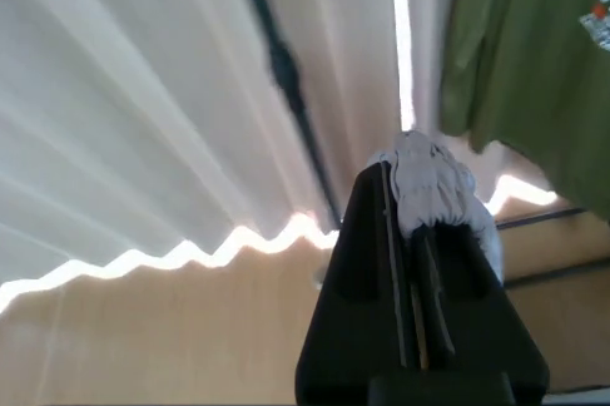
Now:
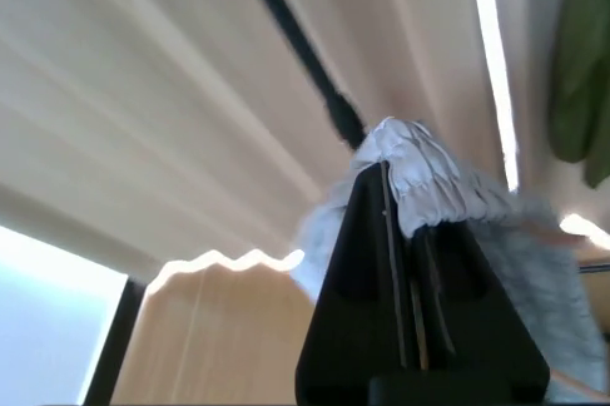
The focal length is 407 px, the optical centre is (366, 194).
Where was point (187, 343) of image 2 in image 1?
[45, 375]
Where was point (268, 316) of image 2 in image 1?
[154, 324]
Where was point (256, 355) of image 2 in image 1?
[143, 369]
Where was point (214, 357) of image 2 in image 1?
[87, 383]
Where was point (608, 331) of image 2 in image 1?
hidden
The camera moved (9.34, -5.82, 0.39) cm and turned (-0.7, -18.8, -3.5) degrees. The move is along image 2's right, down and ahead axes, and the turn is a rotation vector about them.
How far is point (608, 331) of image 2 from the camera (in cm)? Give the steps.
Same point in image 1: hidden, so can't triangulate
Depth ≈ 99.2 cm
